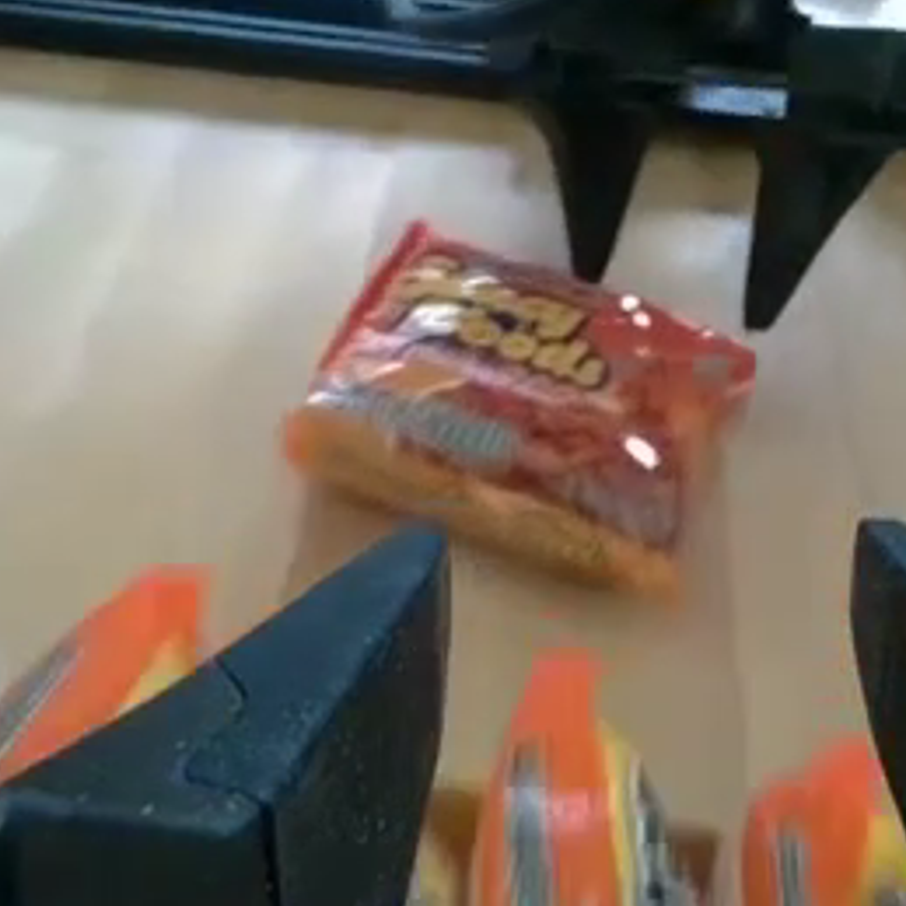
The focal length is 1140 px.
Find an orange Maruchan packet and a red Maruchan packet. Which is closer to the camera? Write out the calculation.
Orange Maruchan packet: at (582, 893), depth: about 18.8 cm
Red Maruchan packet: at (519, 400), depth: about 36.2 cm
Compare the depths: 18.8 < 36.2
Closer: orange Maruchan packet
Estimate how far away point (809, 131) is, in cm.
33.6
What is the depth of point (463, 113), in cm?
54.9
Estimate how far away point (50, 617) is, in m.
0.334
